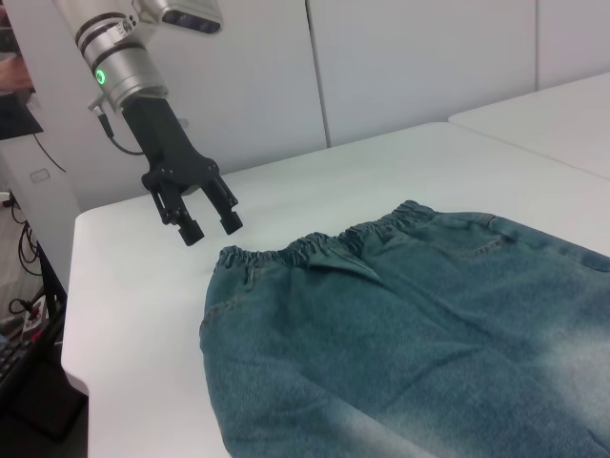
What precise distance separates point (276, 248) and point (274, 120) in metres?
0.335

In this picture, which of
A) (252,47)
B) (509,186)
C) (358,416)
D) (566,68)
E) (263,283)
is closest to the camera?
(358,416)

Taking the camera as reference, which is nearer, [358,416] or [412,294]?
[358,416]

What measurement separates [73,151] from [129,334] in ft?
1.379

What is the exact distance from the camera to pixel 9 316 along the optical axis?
2.051 metres

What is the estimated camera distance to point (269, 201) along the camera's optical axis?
2.538 feet

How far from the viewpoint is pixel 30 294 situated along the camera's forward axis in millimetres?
2151

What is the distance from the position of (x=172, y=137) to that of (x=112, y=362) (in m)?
0.212

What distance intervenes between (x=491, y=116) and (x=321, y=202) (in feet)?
1.229

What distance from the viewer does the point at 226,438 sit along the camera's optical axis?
386 millimetres

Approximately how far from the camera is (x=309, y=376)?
0.432 metres

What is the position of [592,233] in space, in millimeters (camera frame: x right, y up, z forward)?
(266, -3, 551)

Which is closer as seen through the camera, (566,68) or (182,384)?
(182,384)

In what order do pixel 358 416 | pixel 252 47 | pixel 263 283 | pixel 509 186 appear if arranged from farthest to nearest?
pixel 252 47 > pixel 509 186 > pixel 263 283 > pixel 358 416

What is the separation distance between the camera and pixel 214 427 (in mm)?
404

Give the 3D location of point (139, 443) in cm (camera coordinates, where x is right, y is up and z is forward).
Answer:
(-11.9, -14.7, 40.3)

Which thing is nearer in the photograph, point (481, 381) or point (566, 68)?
point (481, 381)

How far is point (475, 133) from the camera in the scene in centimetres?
88.3

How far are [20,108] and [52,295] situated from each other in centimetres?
65.0

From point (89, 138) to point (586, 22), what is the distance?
0.849m

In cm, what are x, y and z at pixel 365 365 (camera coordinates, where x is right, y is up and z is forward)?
(4.1, -10.1, 43.2)

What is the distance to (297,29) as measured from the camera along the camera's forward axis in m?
0.870

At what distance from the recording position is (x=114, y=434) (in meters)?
0.415
